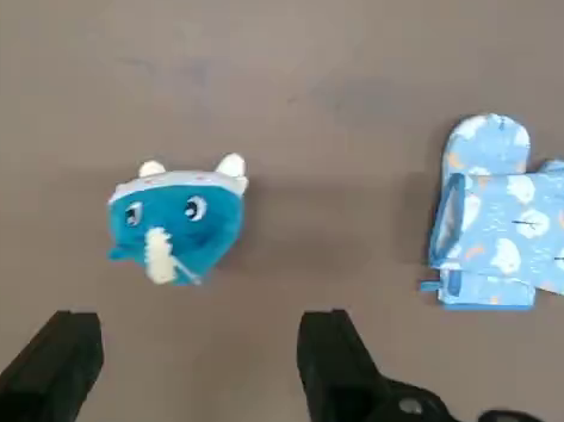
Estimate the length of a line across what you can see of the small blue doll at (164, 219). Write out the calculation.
True size ≈ 13.4 cm
Endpoints: (110, 219), (242, 219)
Size in the image = 242 - 110 = 132 px
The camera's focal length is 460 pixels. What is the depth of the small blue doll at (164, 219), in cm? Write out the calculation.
Distance = focal length · true size / size in the image = 460 · 13.4 / 132 = 46.7 cm
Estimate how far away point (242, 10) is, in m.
0.576
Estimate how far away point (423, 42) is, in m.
0.582
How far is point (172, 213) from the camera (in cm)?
43.7
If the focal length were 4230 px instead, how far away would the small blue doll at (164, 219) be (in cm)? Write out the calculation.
Distance = focal length · true size / size in the image = 4230 · 13.4 / 132 = 429.4 cm
